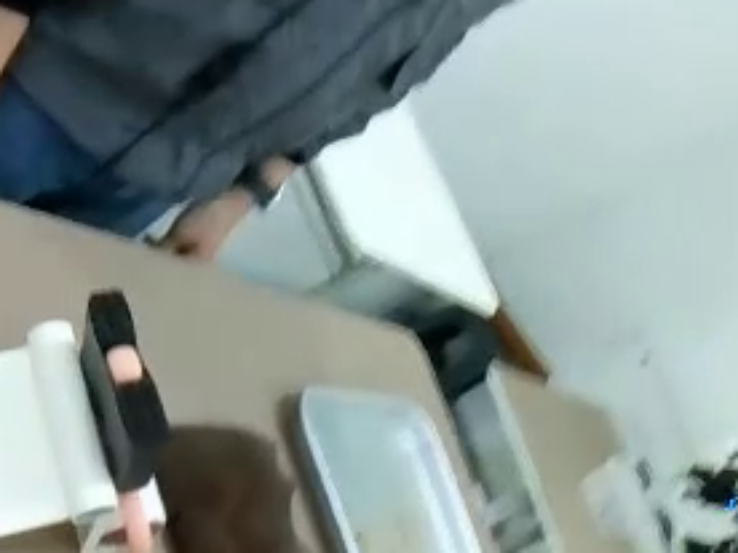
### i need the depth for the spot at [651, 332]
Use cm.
369.9 centimeters

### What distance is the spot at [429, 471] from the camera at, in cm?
108.9 centimeters

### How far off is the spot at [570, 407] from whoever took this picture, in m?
2.723 meters

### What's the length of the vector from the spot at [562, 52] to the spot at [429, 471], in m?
2.086 meters

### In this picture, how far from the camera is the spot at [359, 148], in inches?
60.7 inches

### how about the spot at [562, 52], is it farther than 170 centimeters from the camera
Yep

